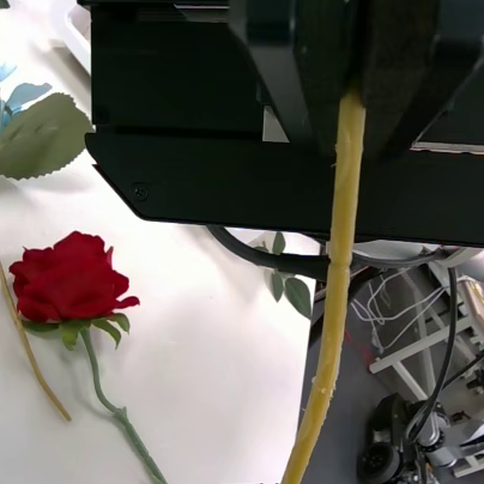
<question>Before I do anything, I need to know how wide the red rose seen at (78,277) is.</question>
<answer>6.7 centimeters</answer>
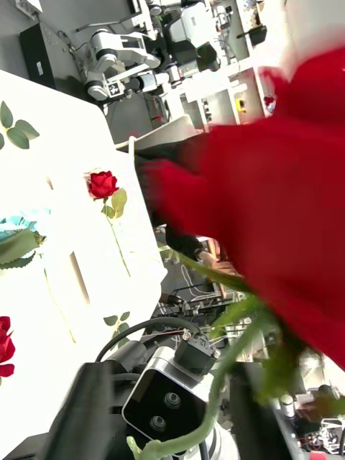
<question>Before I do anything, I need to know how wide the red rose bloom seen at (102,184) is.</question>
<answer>7.5 centimeters</answer>
